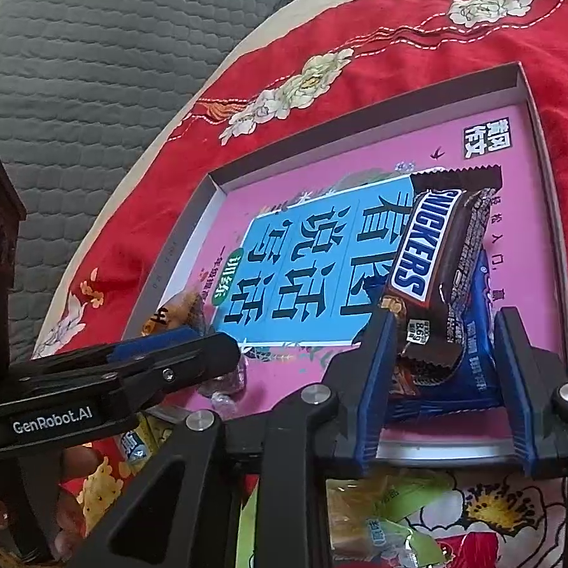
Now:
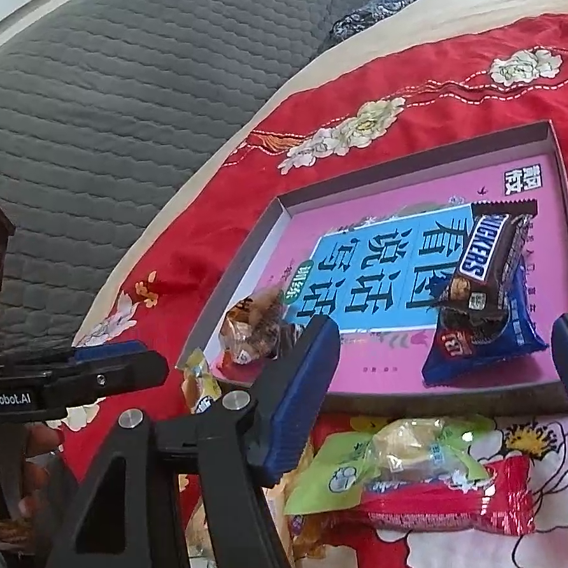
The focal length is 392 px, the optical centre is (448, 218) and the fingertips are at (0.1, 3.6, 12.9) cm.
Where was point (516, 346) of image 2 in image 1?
[476, 388]
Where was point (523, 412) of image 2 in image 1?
[489, 469]
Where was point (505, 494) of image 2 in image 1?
out of view
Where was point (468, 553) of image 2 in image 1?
out of view
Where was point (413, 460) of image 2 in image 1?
[345, 539]
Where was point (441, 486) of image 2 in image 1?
out of view
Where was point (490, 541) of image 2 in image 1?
out of view
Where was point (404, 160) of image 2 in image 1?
[345, 119]
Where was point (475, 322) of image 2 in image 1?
[417, 350]
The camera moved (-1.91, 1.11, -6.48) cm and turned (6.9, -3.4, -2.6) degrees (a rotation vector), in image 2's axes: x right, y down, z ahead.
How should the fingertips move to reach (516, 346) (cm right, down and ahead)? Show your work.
Match in image 1: (476, 388)
Lens distortion: large, but it has little effect on this depth
With the camera's turn undone = (476, 388) rotated by (-6.9, 3.4, 2.6) degrees = (493, 450)
Shift in y = 450 - 346 = 104 px
Pixels from centre = 450 - 218 = 232 px
Depth = (focal length * move down - pixels from centre * move ahead) / shift = (392 * 1.11 - 232 * (-6.48)) / 104 = (435.12 - (-1503.36)) / 104 = 1938.48 / 104 = 18.6 cm
Right of the camera: about 3.4 cm
Down from the camera: about 6.4 cm
Offset = (right, down, depth) - fingertips = (3.4, 6.4, 18.6) - (0.1, 3.6, 12.9) = (3.3, 2.8, 5.7) cm
Is that point where the fingertips would close? no
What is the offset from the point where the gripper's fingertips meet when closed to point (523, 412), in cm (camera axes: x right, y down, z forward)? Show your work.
Match in image 1: (489, 469)
Lens distortion: too large to triangulate
Estimated depth: about 17.3 cm
Right of the camera: about 3.7 cm
Down from the camera: about 9.5 cm
Offset = (right, down, depth) - fingertips = (3.7, 9.5, 17.3) - (0.1, 3.6, 12.9) = (3.6, 5.9, 4.4) cm
Is that point where the fingertips would close? no
